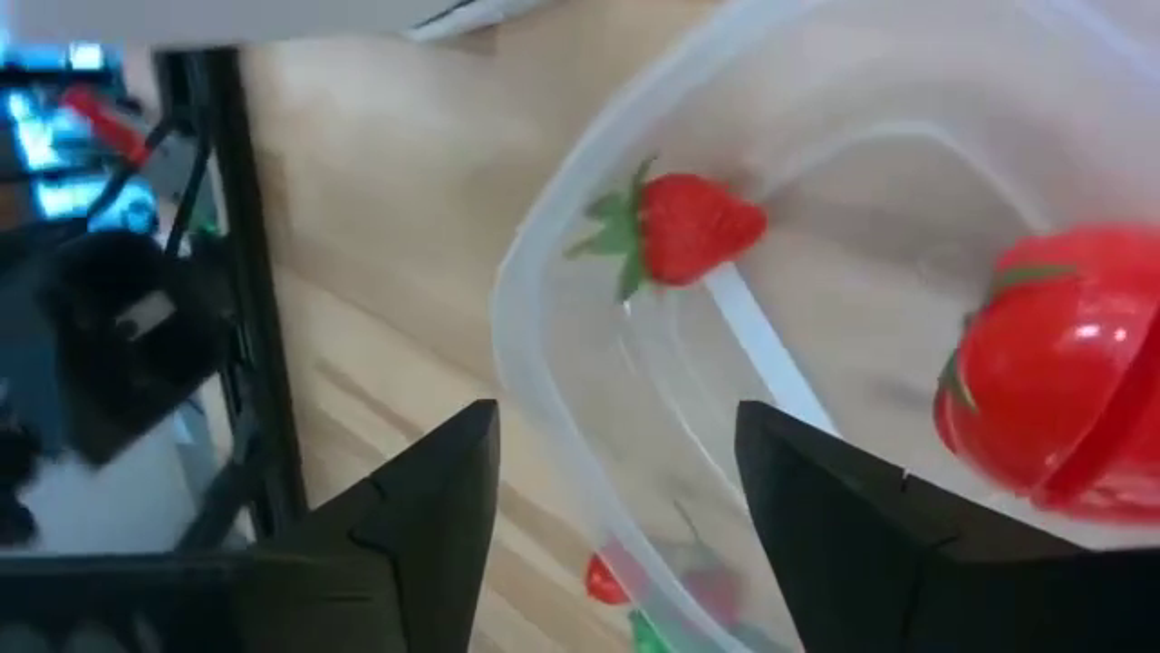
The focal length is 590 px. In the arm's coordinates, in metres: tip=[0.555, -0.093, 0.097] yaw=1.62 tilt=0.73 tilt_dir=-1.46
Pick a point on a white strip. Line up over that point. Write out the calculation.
White strip: at (762, 354)
Going straight down, the gripper lands at: (818, 303)
Offset right in the image: about -0.014 m
Offset up in the image: about -0.020 m
Image right, in the arm's axes = (cos(yaw), sin(yaw)) = (cos(1.62), sin(1.62)) = (-0.049, 0.999)
Image up, in the arm's axes = (-sin(yaw), cos(yaw)) = (-0.999, -0.049)
Move = offset right * image right + offset up * image up = -0.014 * (-0.049, 0.999) + (-0.020) * (-0.999, -0.049) = (0.021, -0.013) m
Goal = tip + move = (0.555, -0.093) + (0.021, -0.013) = (0.576, -0.106) m
Distance to move = sqrt(0.021^2 + (-0.013)^2) = 0.025 m
Already lined up (within 0.02 m)? 0.025 >= 0.02, so no
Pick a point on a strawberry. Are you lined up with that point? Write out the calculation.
Strawberry: at (680, 229)
Going straight down, the gripper lands at: (818, 303)
Offset right in the image: about -0.031 m
Offset up in the image: about 0.023 m
Image right, in the arm's axes = (cos(yaw), sin(yaw)) = (cos(1.62), sin(1.62)) = (-0.049, 0.999)
Image up, in the arm's axes = (-sin(yaw), cos(yaw)) = (-0.999, -0.049)
Move = offset right * image right + offset up * image up = -0.031 * (-0.049, 0.999) + 0.023 * (-0.999, -0.049) = (-0.021, -0.032) m
Goal = tip + move = (0.555, -0.093) + (-0.021, -0.032) = (0.534, -0.125) m
Distance to move = sqrt((-0.021)^2 + (-0.032)^2) = 0.038 m
Lined up (within 0.02 m)? 0.038 >= 0.02, so no
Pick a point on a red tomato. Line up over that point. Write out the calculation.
Red tomato: at (1063, 392)
Going straight down, the gripper lands at: (818, 303)
Offset right in the image: about 0.058 m
Offset up in the image: about 0.012 m, ignoring height (the point only appears below the landing spot because of the viewpoint)
Image right, in the arm's axes = (cos(yaw), sin(yaw)) = (cos(1.62), sin(1.62)) = (-0.049, 0.999)
Image up, in the arm's axes = (-sin(yaw), cos(yaw)) = (-0.999, -0.049)
Move = offset right * image right + offset up * image up = 0.058 * (-0.049, 0.999) + 0.012 * (-0.999, -0.049) = (-0.015, 0.057) m
Goal = tip + move = (0.555, -0.093) + (-0.015, 0.057) = (0.540, -0.036) m
Distance to move = sqrt((-0.015)^2 + 0.057^2) = 0.059 m
Already lined up (within 0.02 m)? 0.059 >= 0.02, so no
